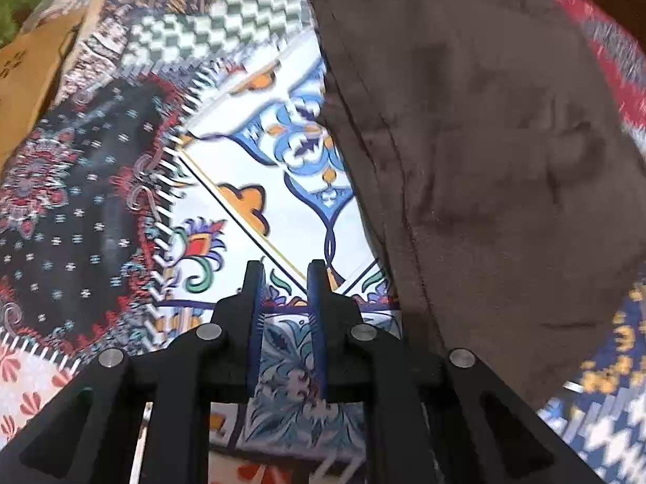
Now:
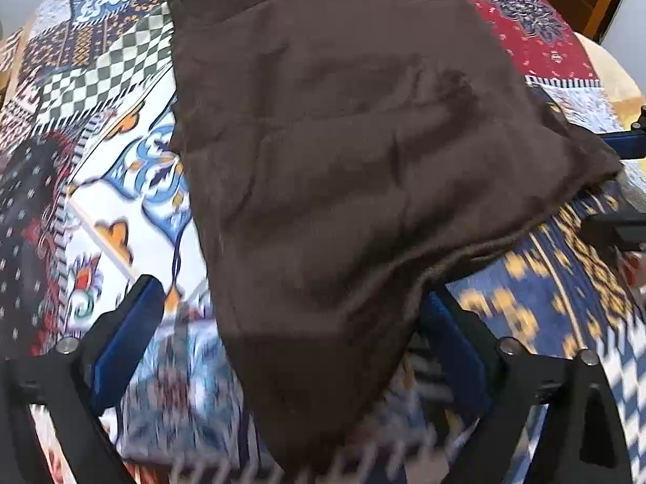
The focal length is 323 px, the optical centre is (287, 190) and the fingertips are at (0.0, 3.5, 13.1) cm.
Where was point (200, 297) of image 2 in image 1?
[364, 284]
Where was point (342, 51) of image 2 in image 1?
[494, 62]
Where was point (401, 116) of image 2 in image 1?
[550, 140]
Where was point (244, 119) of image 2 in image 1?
[412, 109]
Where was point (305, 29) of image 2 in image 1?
[459, 31]
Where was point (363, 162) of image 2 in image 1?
[529, 178]
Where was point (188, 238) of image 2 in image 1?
[346, 219]
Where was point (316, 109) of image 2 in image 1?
[482, 115]
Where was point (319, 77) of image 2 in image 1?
[479, 83]
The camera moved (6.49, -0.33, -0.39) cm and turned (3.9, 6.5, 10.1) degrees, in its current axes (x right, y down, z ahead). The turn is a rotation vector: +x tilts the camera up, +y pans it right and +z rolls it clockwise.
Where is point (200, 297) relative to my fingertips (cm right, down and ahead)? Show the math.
In image 1: (364, 284)
Lens distortion: small
Without the rotation = (364, 284) rotated by (-3.9, -6.5, -10.1) degrees = (345, 294)
Disparity in x = 345 − 200 = 145 px
Pixels from centre = 345 − 287 = 58 px
Depth = (focal length × move right − pixels from centre × move ahead) ÷ disparity = (323 × 6.49 − 58 × (-0.39)) ÷ 145 = (2096.27 − (-22.62)) ÷ 145 = 2118.89 ÷ 145 = 14.6 cm
Right of the camera ≈ -4.2 cm
Down from the camera ≈ 5.2 cm
From the fingertips = (right, down, depth) − fingertips = (-4.2, 5.2, 14.6) − (0.0, 3.5, 13.1) = (-4.2, 1.7, 1.5) cm
Between the fingers? no
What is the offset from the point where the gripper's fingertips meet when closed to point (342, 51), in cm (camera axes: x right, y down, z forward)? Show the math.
In image 1: (494, 62)
Lens distortion: too large to triangulate
Estimated depth ≈ 19.8 cm
Right of the camera ≈ 3.6 cm
Down from the camera ≈ -9.2 cm
From the fingertips = (right, down, depth) − fingertips = (3.6, -9.2, 19.8) − (0.0, 3.5, 13.1) = (3.6, -12.7, 6.7) cm
Between the fingers? no
